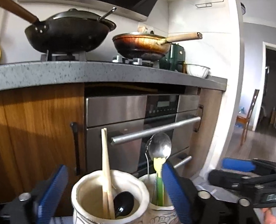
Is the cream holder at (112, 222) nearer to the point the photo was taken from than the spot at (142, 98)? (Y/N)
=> Y
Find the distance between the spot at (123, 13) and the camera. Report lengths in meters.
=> 0.904
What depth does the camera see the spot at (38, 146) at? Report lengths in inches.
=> 11.1
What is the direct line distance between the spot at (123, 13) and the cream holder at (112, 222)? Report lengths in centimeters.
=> 111.9
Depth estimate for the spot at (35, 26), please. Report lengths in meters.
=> 0.360
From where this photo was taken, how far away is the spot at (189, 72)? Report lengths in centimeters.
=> 103.8
